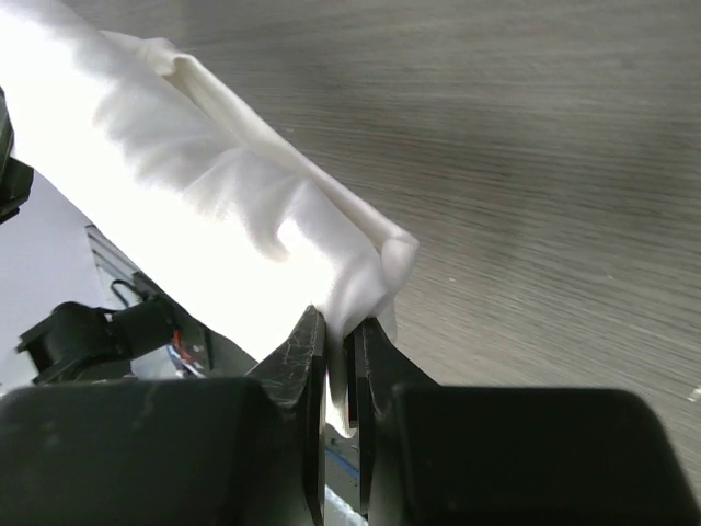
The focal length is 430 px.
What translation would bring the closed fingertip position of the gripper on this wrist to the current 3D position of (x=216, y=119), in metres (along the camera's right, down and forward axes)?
(-0.051, -0.075, 0.021)

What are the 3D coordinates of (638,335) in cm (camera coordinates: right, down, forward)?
(11.7, 3.0, 17.3)

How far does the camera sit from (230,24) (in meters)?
0.29

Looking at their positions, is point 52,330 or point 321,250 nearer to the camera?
point 321,250

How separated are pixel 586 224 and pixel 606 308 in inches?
1.46

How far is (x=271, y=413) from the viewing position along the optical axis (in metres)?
0.04

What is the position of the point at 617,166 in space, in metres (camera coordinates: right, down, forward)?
(0.099, -0.036, 0.159)

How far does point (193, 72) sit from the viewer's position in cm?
17.0

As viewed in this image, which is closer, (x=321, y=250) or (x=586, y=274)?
(x=321, y=250)

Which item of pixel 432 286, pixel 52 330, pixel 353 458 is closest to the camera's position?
pixel 432 286

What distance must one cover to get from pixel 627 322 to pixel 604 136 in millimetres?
76

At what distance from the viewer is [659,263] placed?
0.16 metres

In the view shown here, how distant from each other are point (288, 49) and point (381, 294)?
0.20 meters

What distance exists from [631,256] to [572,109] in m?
0.06

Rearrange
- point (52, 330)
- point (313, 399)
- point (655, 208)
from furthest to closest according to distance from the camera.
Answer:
1. point (52, 330)
2. point (655, 208)
3. point (313, 399)

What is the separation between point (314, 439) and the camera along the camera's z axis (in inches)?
3.26

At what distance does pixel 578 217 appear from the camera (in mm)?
175

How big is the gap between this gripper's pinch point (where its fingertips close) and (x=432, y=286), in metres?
0.10

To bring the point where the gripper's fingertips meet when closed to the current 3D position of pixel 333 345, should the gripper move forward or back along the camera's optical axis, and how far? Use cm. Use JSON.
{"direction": "back", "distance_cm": 2.9}

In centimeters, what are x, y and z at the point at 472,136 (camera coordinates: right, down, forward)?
(5.5, -5.7, 19.5)

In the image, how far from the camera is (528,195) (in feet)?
0.61

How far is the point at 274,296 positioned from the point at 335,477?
0.30 metres

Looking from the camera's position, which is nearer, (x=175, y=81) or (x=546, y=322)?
(x=175, y=81)

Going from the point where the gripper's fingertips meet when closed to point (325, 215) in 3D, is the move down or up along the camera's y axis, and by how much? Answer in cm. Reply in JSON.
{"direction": "up", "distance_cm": 3.3}

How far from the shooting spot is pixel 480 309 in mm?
224

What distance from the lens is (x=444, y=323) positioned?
24.4 cm

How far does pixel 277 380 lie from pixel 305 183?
0.276ft
